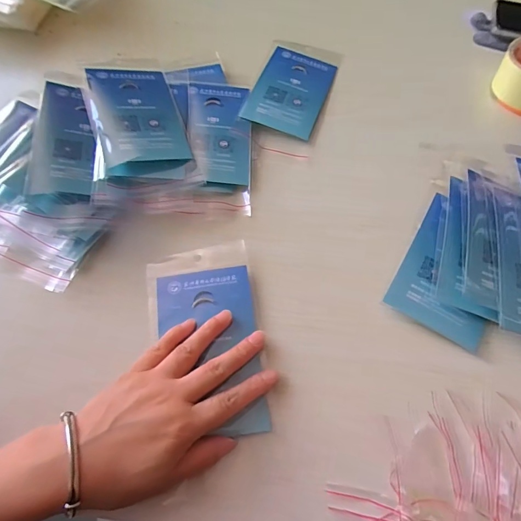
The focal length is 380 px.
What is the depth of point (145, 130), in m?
0.384
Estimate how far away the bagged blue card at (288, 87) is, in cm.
44.3
